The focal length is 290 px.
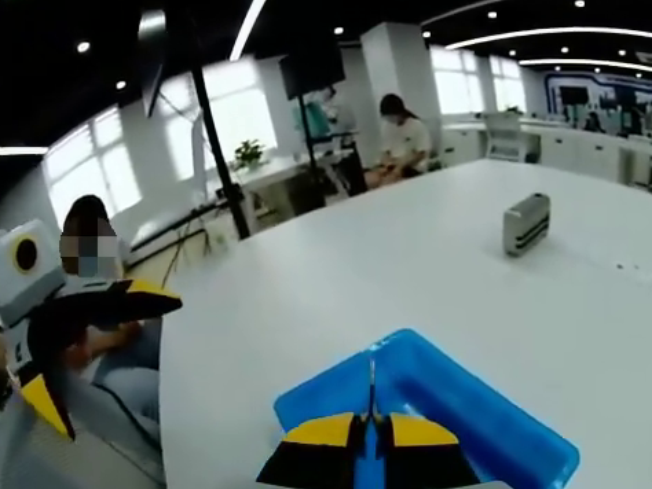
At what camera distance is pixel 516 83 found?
4980 millimetres

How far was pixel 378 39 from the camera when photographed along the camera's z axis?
334.0 centimetres

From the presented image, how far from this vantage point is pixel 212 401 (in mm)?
256

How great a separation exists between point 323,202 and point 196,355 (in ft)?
6.231

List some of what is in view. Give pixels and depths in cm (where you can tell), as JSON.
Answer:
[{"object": "container", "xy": [489, 423], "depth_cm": 13.9}, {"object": "tweezers", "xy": [372, 390]}]

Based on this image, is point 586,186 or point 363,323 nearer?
point 363,323

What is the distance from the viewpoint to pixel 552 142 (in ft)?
6.072

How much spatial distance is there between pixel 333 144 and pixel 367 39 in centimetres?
265.8

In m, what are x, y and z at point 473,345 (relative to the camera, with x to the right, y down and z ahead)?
(0.139, 0.095, 0.237)

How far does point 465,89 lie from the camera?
4.636m

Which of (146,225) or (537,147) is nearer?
(146,225)

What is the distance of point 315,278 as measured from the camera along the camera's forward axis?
0.441 m

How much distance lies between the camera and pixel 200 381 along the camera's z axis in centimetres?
28.8

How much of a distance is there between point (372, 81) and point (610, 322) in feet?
14.728

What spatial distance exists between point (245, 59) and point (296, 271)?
4352mm

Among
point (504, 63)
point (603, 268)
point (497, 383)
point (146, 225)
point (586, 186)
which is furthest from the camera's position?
point (504, 63)

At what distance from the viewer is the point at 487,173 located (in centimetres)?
78.9

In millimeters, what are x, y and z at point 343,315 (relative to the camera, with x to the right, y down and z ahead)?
(20, 85, 340)
